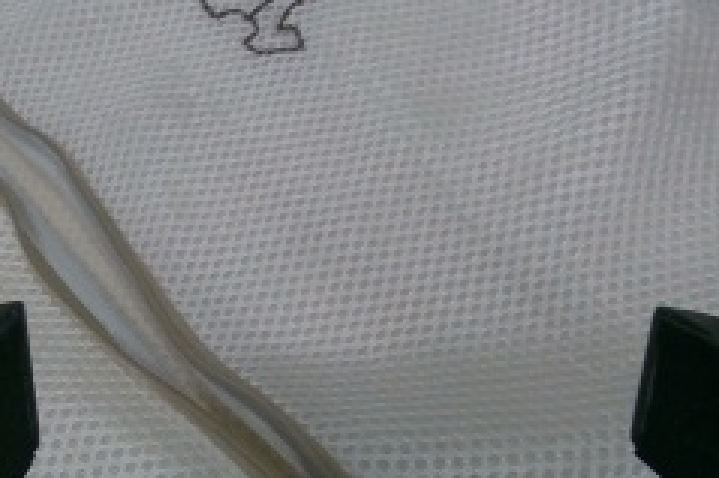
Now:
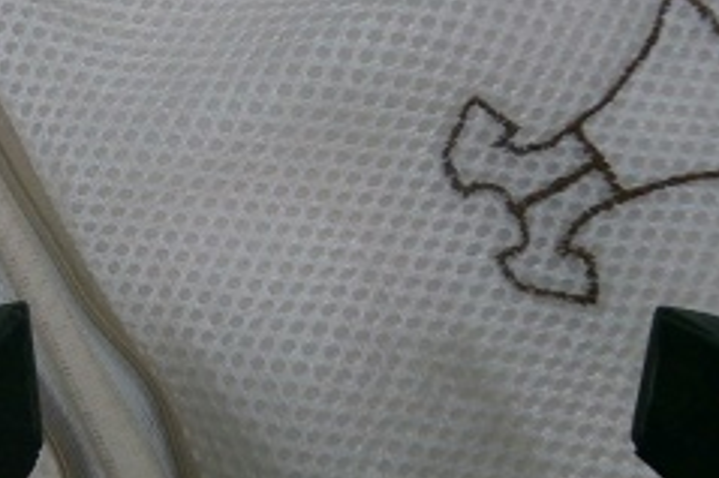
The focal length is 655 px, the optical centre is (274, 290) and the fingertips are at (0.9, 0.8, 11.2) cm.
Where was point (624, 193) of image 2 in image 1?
out of view
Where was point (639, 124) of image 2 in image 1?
out of view
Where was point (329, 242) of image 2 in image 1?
[144, 59]
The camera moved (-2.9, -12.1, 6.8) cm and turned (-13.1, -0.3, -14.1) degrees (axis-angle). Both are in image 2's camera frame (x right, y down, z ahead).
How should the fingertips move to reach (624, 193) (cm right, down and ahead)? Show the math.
In image 1: out of view, so can't triangulate
Depth by eye ≈ 13.0 cm
Right of the camera = (x - centre x) × depth / focal length = (624 - 274) × 13.0 / 655 = 6.9 cm
Down from the camera = (y - centre y) × depth / focal length = (193 - 290) × 13.0 / 655 = -1.9 cm
From the fingertips = (right, down, depth) - fingertips = (6.9, -1.9, 13.0) - (0.9, 0.8, 11.2) = (6.0, -2.7, 1.8) cm
Between the fingers? no
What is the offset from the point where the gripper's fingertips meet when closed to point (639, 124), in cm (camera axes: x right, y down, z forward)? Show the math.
In image 1: out of view, so can't triangulate
Depth by eye ≈ 13.2 cm
Right of the camera = (x - centre x) × depth / focal length = (639 - 274) × 13.2 / 655 = 7.4 cm
Down from the camera = (y - centre y) × depth / focal length = (124 - 290) × 13.2 / 655 = -3.3 cm
From the fingertips = (right, down, depth) - fingertips = (7.4, -3.3, 13.2) - (0.9, 0.8, 11.2) = (6.5, -4.1, 2.0) cm
Between the fingers? no
